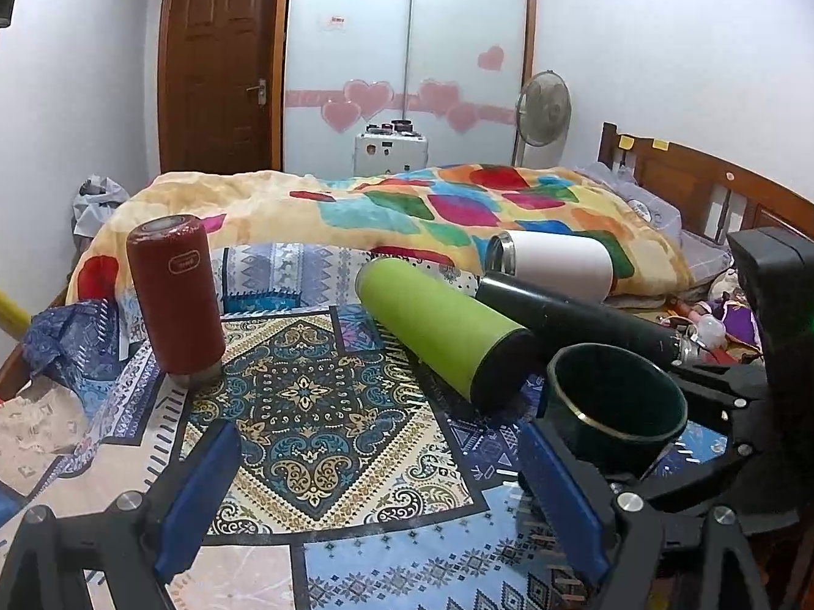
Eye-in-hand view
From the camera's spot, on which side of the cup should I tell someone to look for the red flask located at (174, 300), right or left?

Left.

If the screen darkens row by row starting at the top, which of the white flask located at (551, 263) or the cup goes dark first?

The white flask.

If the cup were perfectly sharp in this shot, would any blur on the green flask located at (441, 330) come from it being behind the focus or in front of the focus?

Behind the focus.

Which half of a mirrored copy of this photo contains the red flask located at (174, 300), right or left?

Right.

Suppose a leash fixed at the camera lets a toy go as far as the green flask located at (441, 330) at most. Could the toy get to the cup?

Yes.

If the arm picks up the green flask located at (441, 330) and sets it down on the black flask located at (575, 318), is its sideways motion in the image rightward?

Yes.

